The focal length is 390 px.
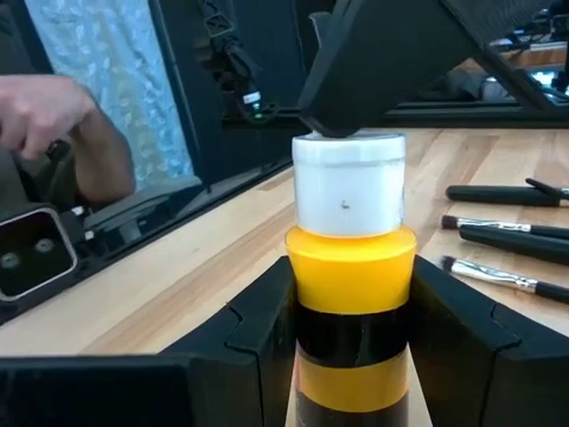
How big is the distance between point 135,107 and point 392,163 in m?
2.583

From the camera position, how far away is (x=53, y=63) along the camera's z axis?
1.905m

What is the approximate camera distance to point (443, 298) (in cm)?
7.5

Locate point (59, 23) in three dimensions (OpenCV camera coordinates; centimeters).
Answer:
(-107.5, -91.6, 194.3)

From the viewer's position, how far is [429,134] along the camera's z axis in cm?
45.9

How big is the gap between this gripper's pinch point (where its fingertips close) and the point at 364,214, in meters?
0.031

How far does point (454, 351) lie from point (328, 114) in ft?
0.174

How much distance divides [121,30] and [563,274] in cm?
264.7

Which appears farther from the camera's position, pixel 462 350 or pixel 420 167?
pixel 420 167

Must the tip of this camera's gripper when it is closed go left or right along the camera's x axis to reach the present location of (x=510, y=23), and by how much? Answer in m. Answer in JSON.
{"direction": "right", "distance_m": 0.028}

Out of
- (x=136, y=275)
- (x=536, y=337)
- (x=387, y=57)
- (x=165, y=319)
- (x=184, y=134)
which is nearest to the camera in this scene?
(x=536, y=337)

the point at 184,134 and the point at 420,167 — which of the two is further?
the point at 184,134

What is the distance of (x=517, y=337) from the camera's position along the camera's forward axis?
0.059m

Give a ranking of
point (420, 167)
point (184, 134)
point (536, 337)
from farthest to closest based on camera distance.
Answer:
1. point (184, 134)
2. point (420, 167)
3. point (536, 337)

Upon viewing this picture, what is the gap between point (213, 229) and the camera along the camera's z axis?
30.2 centimetres

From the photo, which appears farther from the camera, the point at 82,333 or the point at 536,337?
the point at 82,333

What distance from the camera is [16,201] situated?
0.693m

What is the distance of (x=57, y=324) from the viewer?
0.719 feet

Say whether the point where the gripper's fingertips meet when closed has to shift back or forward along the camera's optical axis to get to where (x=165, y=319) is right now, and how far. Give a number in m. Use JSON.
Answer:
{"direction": "forward", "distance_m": 0.098}

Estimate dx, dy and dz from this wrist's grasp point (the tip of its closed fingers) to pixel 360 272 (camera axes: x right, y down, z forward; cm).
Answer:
(-0.4, -0.6, -2.6)

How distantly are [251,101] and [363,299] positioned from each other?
636 millimetres

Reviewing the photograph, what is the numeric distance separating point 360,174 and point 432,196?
23.3cm

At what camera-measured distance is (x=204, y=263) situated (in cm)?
25.4

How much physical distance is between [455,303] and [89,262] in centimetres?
25.3

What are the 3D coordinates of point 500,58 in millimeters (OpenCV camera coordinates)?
(237, -170, 402)

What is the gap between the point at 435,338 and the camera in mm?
77

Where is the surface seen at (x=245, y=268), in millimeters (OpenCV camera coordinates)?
(-23, 34, 240)
